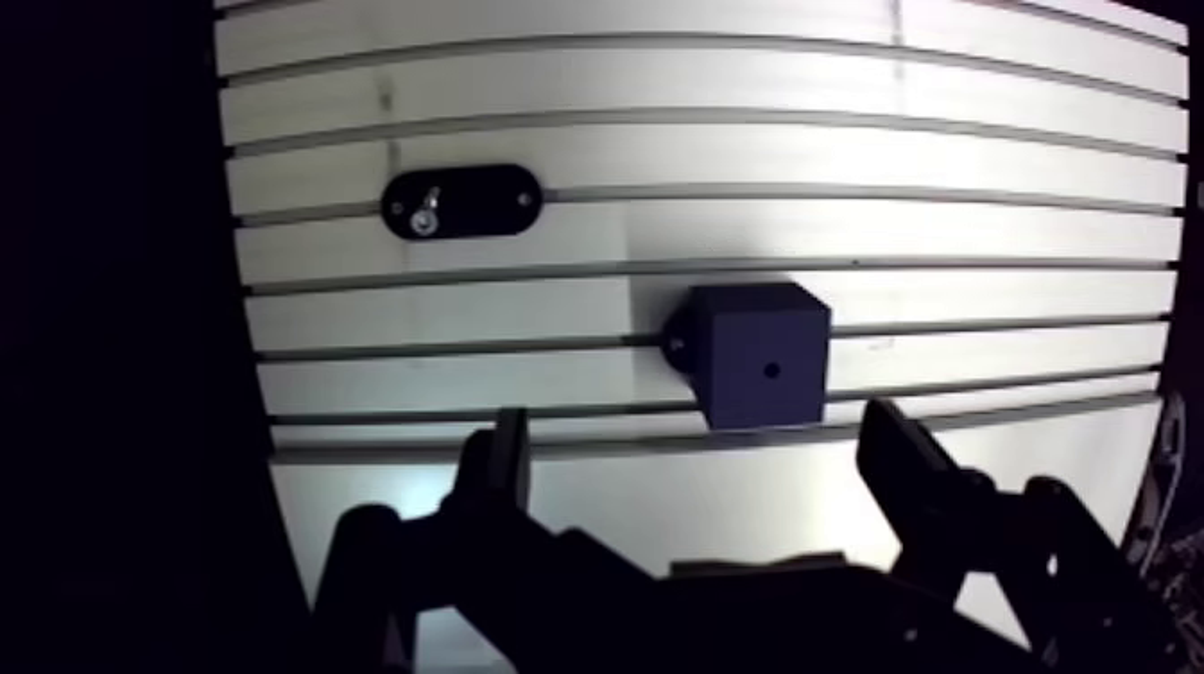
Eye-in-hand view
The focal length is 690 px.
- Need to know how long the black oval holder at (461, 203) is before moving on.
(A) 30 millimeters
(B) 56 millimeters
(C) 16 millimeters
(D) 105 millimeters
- (D)
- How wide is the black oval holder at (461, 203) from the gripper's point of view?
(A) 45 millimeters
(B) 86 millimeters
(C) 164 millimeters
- (A)
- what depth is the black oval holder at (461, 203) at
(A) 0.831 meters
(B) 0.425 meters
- (B)
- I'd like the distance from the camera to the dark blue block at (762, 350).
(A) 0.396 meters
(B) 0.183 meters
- (A)
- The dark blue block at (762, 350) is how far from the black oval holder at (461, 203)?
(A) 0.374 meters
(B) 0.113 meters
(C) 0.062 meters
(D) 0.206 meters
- (D)
